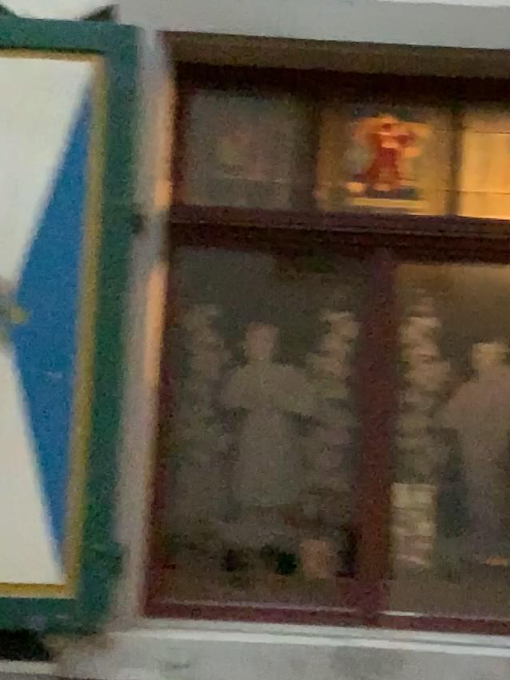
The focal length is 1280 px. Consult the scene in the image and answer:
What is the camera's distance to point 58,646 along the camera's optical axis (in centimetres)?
389

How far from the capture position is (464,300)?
4.25 m

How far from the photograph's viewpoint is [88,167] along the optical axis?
408 centimetres

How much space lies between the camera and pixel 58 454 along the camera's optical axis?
12.9ft

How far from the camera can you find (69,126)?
4.11m

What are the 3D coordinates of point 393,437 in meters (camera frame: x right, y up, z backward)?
(0.45, -0.32, -4.16)

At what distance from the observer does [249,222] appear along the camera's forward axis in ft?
14.1

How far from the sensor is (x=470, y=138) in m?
4.48

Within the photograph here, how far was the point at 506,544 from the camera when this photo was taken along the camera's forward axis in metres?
4.09

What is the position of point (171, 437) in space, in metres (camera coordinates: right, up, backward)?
(-0.27, -0.32, -4.23)

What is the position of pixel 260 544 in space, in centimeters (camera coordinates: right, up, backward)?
(2, -67, -416)

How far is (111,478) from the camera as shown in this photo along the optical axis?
393cm
